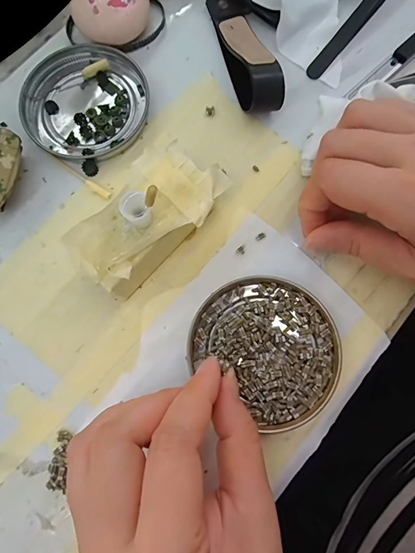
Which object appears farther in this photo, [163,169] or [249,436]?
[163,169]

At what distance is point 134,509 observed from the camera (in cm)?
11.9

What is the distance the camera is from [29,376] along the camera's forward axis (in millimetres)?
197

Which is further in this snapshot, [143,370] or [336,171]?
[143,370]

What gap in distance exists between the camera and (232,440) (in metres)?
0.15

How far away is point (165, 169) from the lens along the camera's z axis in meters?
0.18

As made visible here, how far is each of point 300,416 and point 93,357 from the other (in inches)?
4.61

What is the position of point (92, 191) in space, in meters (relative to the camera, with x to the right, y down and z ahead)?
(-0.070, -0.052, 0.214)

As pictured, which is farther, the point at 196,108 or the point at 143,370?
the point at 196,108

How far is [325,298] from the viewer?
0.647 feet

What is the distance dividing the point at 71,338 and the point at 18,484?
0.258 ft

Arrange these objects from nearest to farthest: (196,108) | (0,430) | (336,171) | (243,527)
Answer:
(243,527), (336,171), (0,430), (196,108)

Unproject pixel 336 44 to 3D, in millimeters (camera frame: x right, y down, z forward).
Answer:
(86, -154, 230)

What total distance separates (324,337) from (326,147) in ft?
0.33

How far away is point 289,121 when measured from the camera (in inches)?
8.73

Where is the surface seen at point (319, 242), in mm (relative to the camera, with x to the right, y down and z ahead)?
(61, -19, 190)

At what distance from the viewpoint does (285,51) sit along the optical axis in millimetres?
229

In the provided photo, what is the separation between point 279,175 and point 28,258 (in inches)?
6.32

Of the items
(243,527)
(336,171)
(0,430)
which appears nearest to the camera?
(243,527)

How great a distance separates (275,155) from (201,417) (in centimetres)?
16.1

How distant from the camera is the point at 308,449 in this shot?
0.19 meters

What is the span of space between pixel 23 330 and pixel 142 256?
0.09 m

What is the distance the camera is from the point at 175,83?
22.9 cm
